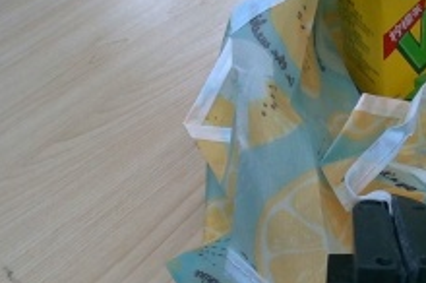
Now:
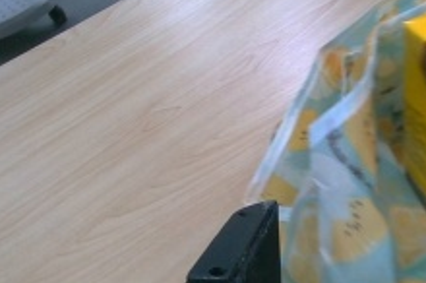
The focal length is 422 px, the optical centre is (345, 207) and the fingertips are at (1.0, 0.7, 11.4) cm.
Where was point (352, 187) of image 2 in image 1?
[273, 70]
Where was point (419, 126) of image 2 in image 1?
[352, 17]
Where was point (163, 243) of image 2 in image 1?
[112, 161]
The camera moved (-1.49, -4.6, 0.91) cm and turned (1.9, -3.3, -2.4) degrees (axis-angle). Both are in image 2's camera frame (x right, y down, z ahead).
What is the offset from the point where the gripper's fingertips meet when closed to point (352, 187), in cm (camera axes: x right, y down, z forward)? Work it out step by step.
In image 1: (273, 70)
Lens distortion: small
Without the rotation = (273, 70) rotated by (-1.9, 3.3, 2.4) degrees = (304, 84)
Shift in y = 84 - 187 = -103 px
Pixels from centre = 84 - 207 = -123 px
Depth = (focal length * move down - pixels from centre * move ahead) / shift = (422 * (-4.6) - (-123) * 0.91) / (-103) = (-1941.2 - (-111.93)) / (-103) = -1829.27 / (-103) = 17.8 cm
Right of the camera = (x - centre x) * depth / focal length = (352 - 345) * 17.8 / 422 = 0.3 cm
Down from the camera = (y - centre y) * depth / focal length = (187 - 207) * 17.8 / 422 = -0.8 cm
Offset = (right, down, depth) - fingertips = (0.3, -0.8, 17.8) - (1.0, 0.7, 11.4) = (-0.7, -1.5, 6.4) cm
Between the fingers? no
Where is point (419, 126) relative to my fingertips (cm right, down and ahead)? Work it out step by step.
In image 1: (352, 17)
Lens distortion: small
Without the rotation = (352, 17) rotated by (-1.9, 3.3, 2.4) degrees = (384, 34)
Shift in y = 34 - 126 = -92 px
Pixels from centre = 34 - 207 = -173 px
Depth = (focal length * move down - pixels from centre * move ahead) / shift = (422 * (-4.6) - (-173) * 0.91) / (-92) = (-1941.2 - (-157.43)) / (-92) = -1783.77 / (-92) = 19.4 cm
Right of the camera = (x - centre x) * depth / focal length = (419 - 345) * 19.4 / 422 = 3.4 cm
Down from the camera = (y - centre y) * depth / focal length = (126 - 207) * 19.4 / 422 = -3.7 cm
Offset = (right, down, depth) - fingertips = (3.4, -3.7, 19.4) - (1.0, 0.7, 11.4) = (2.4, -4.4, 8.0) cm
Between the fingers? no
